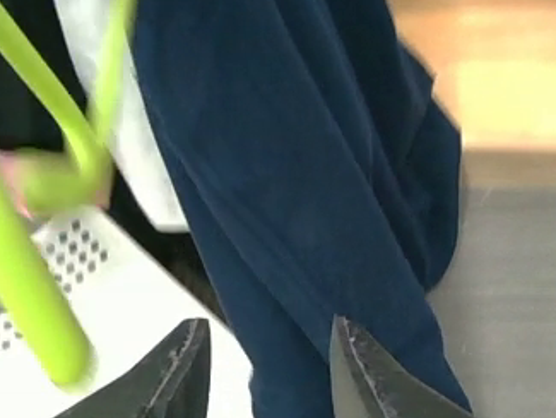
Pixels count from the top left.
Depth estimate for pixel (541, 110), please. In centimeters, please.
Its depth is about 61.0 centimetres.
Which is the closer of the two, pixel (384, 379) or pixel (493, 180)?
Pixel (384, 379) is in front.
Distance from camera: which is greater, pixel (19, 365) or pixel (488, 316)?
That would be pixel (19, 365).
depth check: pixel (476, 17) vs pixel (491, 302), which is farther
Pixel (476, 17) is further away.
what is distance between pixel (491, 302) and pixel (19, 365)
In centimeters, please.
Approximately 41.2 centimetres.
